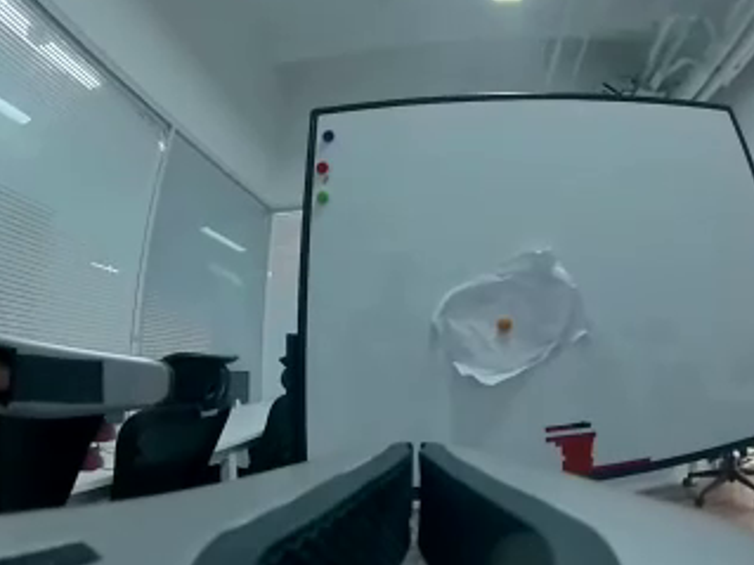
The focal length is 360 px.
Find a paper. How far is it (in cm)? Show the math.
Location: (516, 315)
Edge pixels: (446, 352), (576, 284)
Size in pixels = sqrt((576 - 446)**2 + (352 - 284)**2) = 147 px
Actual size ~ 30.2 cm
Distance = focal length * actual size / size in pixels = 360 * 30.2 / 147 = 74.0 cm
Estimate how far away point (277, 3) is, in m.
2.318
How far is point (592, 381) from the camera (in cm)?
66.0
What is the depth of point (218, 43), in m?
2.194
